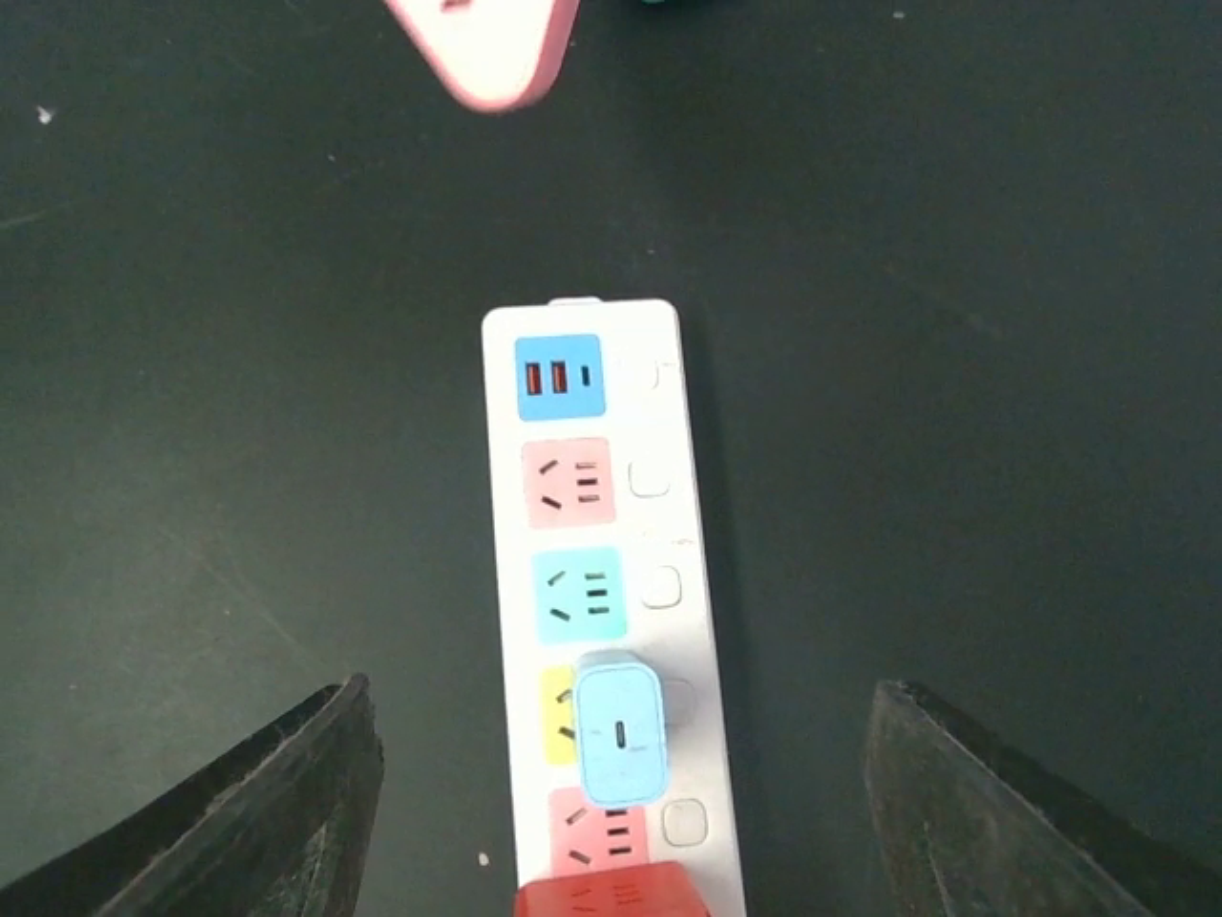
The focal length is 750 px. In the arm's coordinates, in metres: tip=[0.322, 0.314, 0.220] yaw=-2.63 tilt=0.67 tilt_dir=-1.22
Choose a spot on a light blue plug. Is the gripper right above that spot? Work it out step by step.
Light blue plug: pixel (617, 688)
Going straight down, the gripper lands at: (561, 657)
Offset right in the image: about 0.015 m
Offset up in the image: about -0.007 m
Image right, in the arm's axes = (cos(yaw), sin(yaw)) = (cos(-2.63), sin(-2.63)) = (-0.872, -0.490)
Image up, in the arm's axes = (-sin(yaw), cos(yaw)) = (0.490, -0.872)
Move = offset right * image right + offset up * image up = 0.015 * (-0.872, -0.490) + (-0.007) * (0.490, -0.872) = (-0.017, -0.001) m
Goal = tip + move = (0.322, 0.314) + (-0.017, -0.001) = (0.305, 0.313) m
Length of the move = sqrt((-0.017)^2 + (-0.001)^2) = 0.017 m
Lined up (within 0.02 m)? 0.017 < 0.02, so yes
